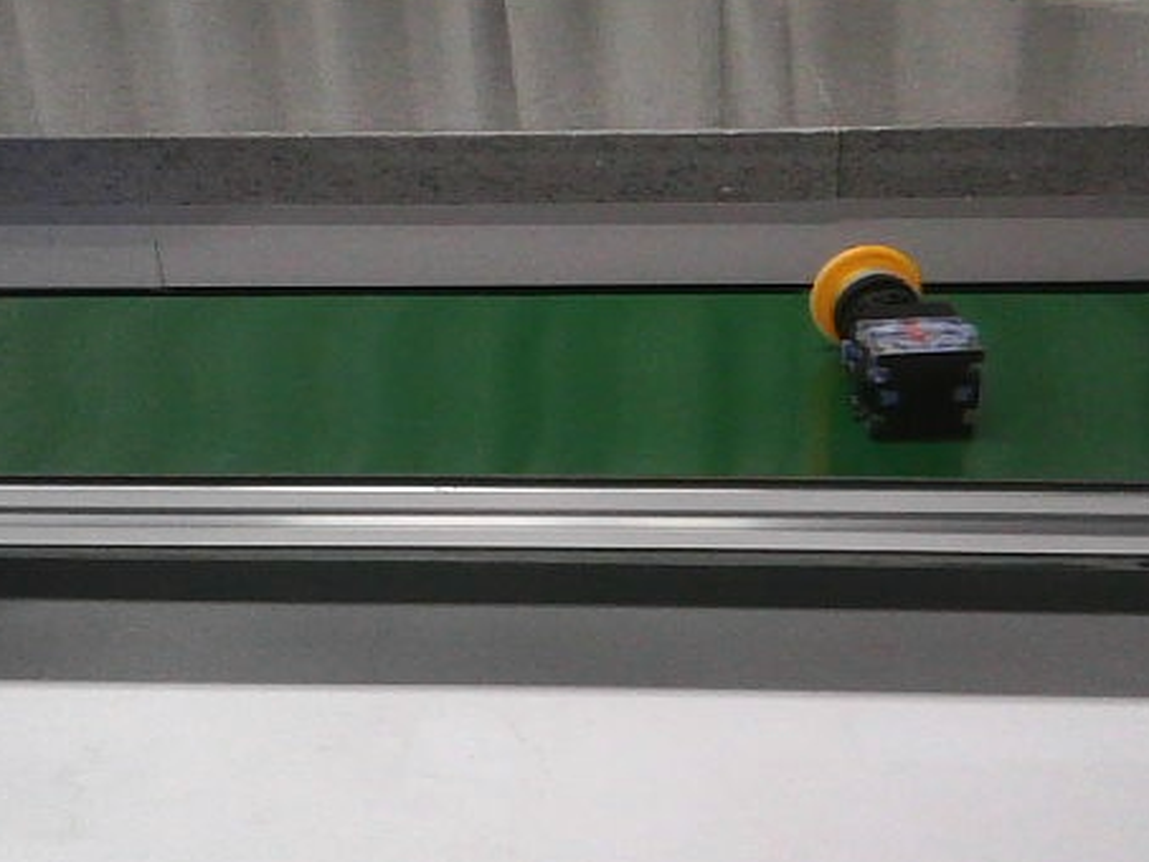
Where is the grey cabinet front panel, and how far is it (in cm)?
(949, 252), 68.0 cm
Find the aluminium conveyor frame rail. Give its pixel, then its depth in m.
(72, 515), 0.374 m
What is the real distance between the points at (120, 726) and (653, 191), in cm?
39.9
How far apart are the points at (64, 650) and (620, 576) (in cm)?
18.2
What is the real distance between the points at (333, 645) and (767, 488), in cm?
15.1
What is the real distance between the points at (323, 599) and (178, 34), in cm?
107.1
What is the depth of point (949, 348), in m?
0.369
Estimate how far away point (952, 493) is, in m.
0.352
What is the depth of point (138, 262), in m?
0.706
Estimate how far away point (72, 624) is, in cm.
41.4
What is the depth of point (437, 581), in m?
0.433
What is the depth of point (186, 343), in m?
0.454
